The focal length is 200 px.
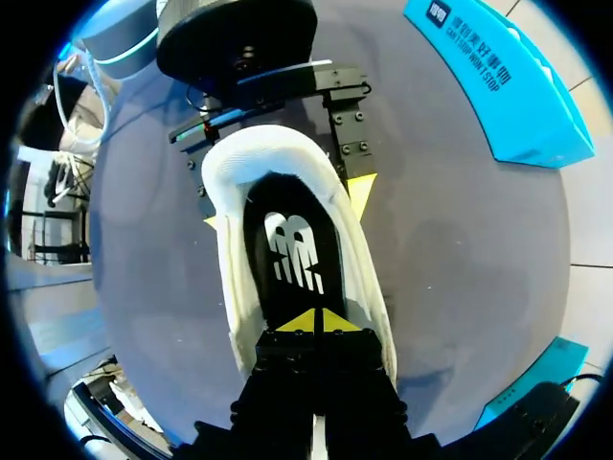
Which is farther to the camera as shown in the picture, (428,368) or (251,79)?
(428,368)

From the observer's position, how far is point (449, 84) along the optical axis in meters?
0.18

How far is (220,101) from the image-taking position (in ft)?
0.31

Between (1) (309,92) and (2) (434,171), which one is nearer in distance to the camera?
(1) (309,92)

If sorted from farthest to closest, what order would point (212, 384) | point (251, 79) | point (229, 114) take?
point (212, 384) > point (229, 114) > point (251, 79)

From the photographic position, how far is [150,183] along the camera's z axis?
0.17 m

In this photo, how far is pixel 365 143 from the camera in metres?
0.12

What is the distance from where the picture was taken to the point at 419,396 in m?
0.17

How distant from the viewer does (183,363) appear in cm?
16.5

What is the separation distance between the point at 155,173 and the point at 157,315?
0.17 m

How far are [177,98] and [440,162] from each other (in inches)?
13.51

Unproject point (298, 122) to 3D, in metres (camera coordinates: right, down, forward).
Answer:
(-0.021, -0.112, 0.176)

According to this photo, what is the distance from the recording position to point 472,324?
16.8cm

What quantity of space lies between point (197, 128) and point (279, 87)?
0.06 metres

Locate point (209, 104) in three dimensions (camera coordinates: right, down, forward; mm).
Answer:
(-72, -85, 96)

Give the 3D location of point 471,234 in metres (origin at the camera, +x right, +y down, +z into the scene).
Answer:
(0.163, -0.001, 0.172)

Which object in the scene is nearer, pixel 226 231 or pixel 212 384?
pixel 226 231

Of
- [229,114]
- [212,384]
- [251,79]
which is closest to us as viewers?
[251,79]

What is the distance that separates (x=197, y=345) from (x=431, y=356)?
25.6 cm

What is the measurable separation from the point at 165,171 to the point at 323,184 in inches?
8.39

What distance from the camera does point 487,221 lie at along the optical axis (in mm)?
173

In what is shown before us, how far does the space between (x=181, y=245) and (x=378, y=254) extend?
193mm

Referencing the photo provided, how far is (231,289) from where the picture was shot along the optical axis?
0.288 feet
